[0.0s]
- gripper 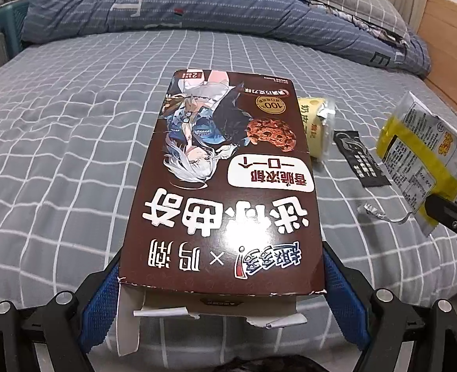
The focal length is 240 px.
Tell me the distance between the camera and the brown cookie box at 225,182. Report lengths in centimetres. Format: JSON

{"answer_cm": 11.4}

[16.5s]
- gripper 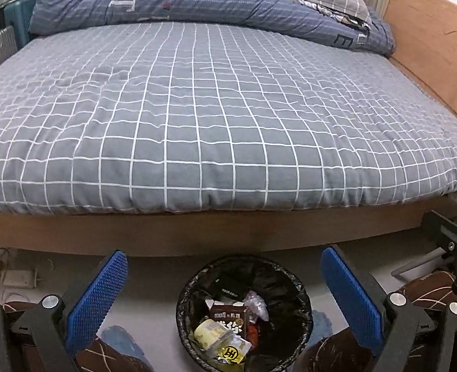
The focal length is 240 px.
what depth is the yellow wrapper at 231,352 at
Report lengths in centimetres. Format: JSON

{"answer_cm": 51.0}

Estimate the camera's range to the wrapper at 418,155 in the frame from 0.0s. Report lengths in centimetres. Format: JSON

{"answer_cm": 15.9}

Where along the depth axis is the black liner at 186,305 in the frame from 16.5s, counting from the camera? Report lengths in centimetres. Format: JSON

{"answer_cm": 45.1}

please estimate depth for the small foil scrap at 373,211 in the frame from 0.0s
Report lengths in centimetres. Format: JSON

{"answer_cm": 24.6}

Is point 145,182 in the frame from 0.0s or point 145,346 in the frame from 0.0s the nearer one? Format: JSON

{"answer": "point 145,182 in the frame from 0.0s"}

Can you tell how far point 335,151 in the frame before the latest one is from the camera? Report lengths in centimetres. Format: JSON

{"answer_cm": 32.8}

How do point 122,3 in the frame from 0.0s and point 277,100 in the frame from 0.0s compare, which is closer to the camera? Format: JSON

{"answer": "point 277,100 in the frame from 0.0s"}

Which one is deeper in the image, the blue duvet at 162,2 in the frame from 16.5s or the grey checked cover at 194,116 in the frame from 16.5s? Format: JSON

{"answer": "blue duvet"}

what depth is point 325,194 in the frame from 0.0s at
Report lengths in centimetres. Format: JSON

{"answer_cm": 25.9}

